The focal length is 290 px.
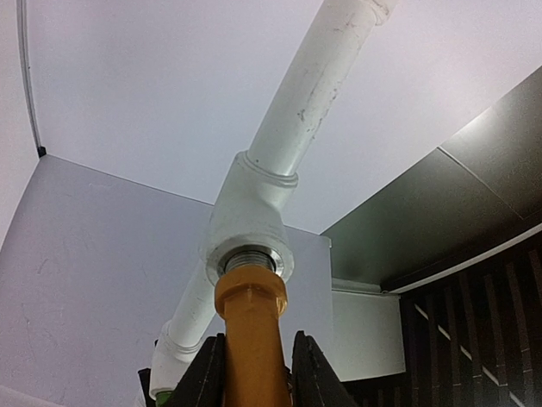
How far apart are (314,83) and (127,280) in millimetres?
687

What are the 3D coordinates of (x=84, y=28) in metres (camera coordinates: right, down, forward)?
(-0.323, -0.304, 0.373)

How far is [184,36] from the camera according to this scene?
1.365 feet

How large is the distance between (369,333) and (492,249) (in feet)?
2.823

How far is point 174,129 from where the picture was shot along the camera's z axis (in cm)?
60.5

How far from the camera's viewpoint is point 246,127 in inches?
23.65

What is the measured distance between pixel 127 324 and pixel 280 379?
0.678 metres

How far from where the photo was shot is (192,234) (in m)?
0.791

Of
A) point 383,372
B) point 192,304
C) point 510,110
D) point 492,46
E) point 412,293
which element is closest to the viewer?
point 192,304

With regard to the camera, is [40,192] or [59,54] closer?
[59,54]

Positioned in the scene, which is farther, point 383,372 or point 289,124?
point 383,372

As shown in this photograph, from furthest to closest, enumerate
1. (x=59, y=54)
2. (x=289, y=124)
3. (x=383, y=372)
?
(x=383, y=372) → (x=59, y=54) → (x=289, y=124)

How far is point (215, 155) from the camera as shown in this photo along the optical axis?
0.680 m

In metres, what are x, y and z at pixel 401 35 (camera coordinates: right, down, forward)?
(0.219, -0.275, 0.398)

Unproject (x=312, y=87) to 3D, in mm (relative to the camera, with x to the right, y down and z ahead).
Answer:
(19, -52, 124)

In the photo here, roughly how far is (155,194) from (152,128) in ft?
0.793

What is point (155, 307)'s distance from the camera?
653mm

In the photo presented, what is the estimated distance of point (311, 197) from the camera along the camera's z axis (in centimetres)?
82.1

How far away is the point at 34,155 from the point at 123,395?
2.035 feet

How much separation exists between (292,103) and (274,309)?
0.088 m

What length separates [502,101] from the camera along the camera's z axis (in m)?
0.527

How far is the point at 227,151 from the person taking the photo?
0.666 m

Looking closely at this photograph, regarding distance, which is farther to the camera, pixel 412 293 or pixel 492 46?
pixel 412 293
